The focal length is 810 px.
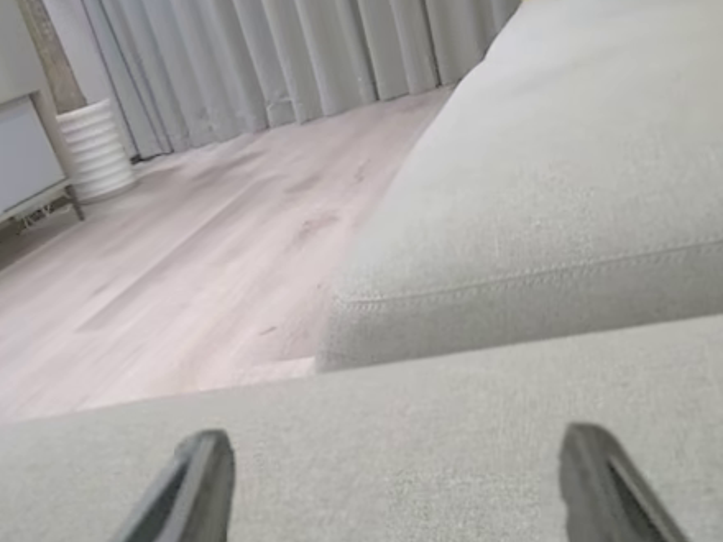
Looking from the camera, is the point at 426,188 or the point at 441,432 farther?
the point at 426,188

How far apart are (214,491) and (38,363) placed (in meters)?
1.83

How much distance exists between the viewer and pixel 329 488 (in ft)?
0.98

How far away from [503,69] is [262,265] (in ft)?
3.00

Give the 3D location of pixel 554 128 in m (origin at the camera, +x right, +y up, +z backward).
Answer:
(0.180, 0.131, -0.776)

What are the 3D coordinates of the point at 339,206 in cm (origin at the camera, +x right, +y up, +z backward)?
(-6.1, 17.6, -231.4)

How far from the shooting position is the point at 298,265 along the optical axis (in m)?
1.91

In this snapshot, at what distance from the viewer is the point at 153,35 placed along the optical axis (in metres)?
4.07

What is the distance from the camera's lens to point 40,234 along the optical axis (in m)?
3.23

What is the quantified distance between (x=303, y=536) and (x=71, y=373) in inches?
59.26

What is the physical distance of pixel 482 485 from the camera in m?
0.27

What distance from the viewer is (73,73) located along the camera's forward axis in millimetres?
3610

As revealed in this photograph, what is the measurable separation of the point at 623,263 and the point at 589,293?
0.03 m

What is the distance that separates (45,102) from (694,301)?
3.07 metres

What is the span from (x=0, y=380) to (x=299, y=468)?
1623 mm

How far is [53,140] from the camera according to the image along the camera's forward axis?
10.579ft

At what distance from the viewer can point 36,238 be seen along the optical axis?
3.12 meters

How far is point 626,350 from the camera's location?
13.81 inches

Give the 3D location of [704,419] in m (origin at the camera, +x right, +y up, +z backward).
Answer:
(0.119, -0.051, -0.273)
